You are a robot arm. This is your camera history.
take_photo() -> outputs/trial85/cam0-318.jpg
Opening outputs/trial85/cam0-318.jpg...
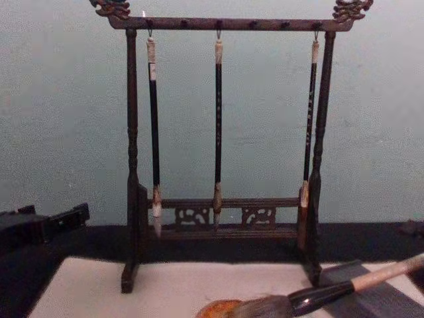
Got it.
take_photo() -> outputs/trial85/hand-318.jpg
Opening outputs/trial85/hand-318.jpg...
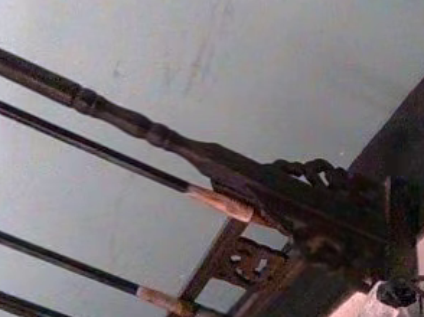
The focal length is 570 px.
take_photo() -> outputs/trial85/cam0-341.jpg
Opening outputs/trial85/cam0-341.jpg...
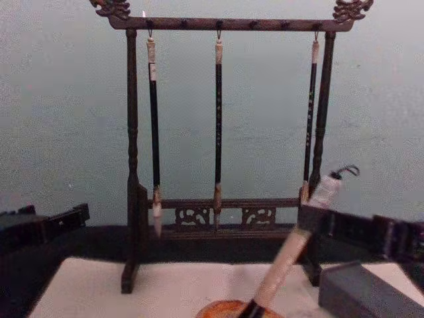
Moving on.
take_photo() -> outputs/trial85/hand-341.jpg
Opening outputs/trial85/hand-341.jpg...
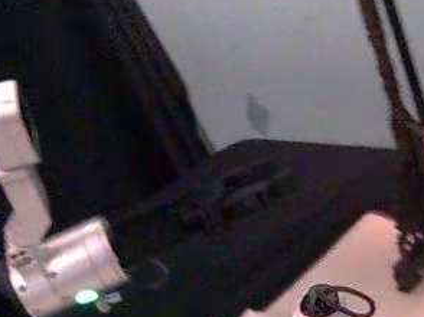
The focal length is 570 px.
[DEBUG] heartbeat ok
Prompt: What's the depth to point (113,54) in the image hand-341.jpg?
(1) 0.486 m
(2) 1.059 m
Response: 2

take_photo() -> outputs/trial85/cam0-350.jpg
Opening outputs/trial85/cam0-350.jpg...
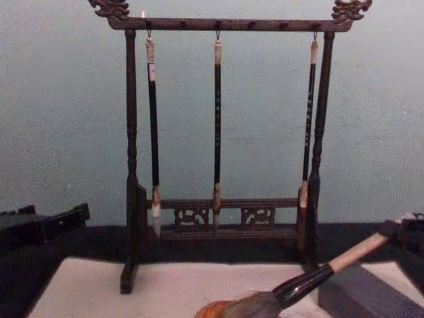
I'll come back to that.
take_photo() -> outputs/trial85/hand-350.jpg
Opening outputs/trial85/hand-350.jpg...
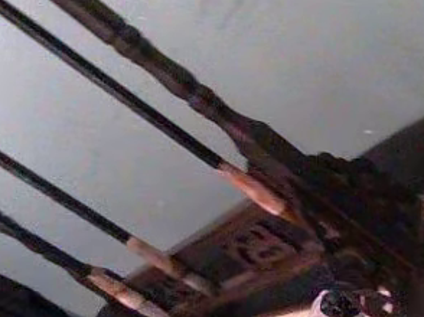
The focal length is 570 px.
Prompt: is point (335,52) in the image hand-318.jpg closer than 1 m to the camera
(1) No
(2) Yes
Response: 2

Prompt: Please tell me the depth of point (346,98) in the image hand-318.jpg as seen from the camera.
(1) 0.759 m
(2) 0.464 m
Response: 2

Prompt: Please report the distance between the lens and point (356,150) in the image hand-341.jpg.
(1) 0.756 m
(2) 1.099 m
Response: 1

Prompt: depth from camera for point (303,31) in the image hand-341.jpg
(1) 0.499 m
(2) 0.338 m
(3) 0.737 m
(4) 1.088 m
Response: 3

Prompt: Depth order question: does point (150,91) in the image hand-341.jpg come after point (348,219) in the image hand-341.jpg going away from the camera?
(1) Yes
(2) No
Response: 1

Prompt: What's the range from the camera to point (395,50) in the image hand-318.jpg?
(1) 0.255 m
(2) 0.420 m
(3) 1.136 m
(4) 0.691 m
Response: 2

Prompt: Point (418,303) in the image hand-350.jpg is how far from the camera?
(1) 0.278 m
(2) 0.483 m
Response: 1

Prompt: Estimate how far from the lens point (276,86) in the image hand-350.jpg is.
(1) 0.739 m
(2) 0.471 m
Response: 2

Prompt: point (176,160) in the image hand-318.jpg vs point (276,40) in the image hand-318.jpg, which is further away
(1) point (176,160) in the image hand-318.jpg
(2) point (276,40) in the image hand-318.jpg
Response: 1

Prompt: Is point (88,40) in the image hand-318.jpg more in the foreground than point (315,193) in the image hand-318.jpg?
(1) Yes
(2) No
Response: 2

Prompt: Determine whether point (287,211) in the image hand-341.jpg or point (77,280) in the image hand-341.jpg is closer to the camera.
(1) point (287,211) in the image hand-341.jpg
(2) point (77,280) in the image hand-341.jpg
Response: 2

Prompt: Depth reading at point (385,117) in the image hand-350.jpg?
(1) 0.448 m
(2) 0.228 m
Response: 1

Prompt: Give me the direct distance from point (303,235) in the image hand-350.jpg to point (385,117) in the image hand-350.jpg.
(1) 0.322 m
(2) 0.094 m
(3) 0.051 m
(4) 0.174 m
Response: 4

